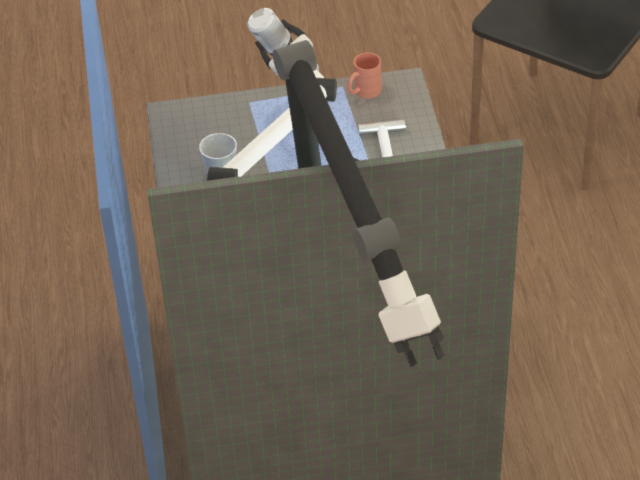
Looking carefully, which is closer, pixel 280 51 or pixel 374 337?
pixel 280 51

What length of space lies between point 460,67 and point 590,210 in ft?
2.462

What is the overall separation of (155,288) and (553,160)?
1.277 m

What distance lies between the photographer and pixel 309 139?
10.664 ft

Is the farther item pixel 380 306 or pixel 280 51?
pixel 380 306

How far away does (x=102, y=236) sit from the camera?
4908 millimetres

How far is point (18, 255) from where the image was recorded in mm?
4866

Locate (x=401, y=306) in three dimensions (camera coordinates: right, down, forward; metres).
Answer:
(0.145, 0.118, 2.966)

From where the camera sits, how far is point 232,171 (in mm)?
3428

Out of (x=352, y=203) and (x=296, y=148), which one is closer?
(x=352, y=203)

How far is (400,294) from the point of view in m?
2.958

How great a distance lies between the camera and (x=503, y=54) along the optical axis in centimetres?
542.1

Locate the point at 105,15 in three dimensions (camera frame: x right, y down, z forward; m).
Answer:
(-0.726, -0.760, 5.639)

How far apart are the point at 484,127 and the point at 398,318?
2289 millimetres

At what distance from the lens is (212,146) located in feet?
12.744

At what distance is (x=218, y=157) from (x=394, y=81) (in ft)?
1.662

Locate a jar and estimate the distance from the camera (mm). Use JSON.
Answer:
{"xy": [268, 30], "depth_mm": 3868}

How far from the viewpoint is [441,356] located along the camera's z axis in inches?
117.21
